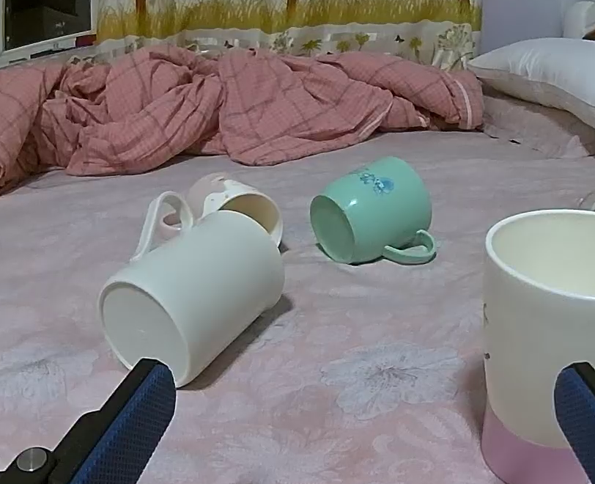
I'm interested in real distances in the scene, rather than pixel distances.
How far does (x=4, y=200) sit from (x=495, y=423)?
94.2 cm

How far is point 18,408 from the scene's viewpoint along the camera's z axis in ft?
0.737

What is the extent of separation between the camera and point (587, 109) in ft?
2.507

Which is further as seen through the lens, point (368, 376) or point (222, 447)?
point (368, 376)

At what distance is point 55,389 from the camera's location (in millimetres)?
245

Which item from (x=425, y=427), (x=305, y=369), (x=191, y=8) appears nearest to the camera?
(x=425, y=427)

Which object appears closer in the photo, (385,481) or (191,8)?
(385,481)

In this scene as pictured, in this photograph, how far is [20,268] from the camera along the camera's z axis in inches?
17.59

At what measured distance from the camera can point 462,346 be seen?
10.63 inches

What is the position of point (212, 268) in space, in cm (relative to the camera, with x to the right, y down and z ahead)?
(-5.1, 1.6, 26.9)

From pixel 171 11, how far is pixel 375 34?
2.027 ft

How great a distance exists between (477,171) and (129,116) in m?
0.753

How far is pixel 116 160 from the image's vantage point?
0.919m

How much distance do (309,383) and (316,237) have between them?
223 mm

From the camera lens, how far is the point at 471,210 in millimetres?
545

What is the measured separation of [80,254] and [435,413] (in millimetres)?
428

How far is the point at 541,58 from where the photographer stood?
0.922m

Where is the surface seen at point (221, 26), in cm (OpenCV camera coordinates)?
(-24.3, -63.7, 122.2)

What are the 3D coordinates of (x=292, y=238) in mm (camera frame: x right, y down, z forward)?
(-5, -4, 505)

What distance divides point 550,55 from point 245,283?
3.282ft

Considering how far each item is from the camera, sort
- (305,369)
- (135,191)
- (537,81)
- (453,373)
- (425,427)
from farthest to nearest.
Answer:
(537,81) → (135,191) → (305,369) → (453,373) → (425,427)

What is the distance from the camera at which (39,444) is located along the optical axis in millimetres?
198

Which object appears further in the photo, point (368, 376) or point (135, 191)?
point (135, 191)
